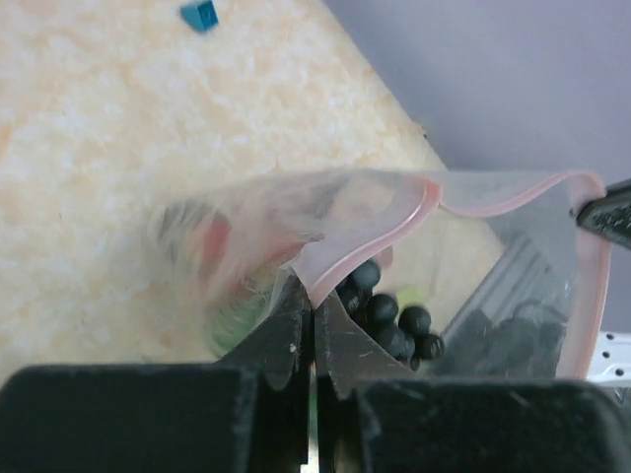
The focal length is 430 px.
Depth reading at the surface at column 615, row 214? about 19.5 centimetres
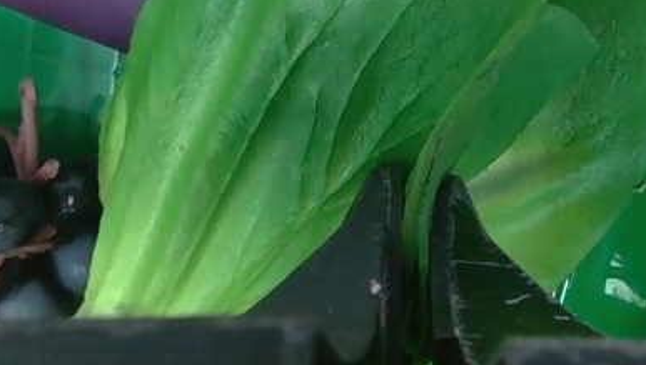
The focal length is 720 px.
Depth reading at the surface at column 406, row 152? about 12.0 centimetres
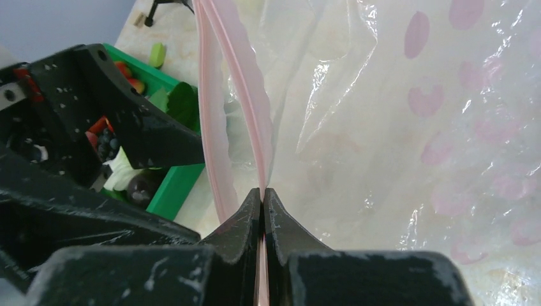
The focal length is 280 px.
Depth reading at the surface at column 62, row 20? about 60.8 centimetres
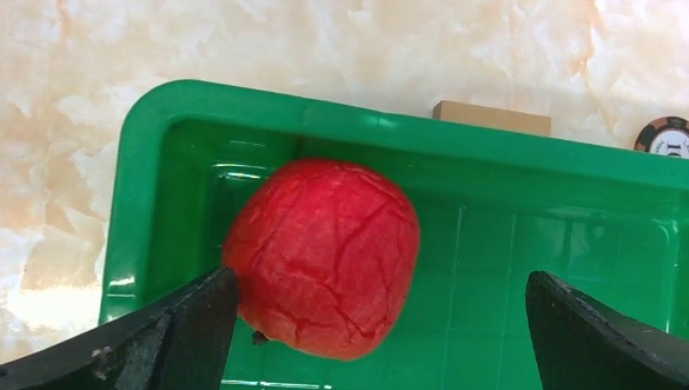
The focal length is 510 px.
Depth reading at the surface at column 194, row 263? about 19.5 centimetres
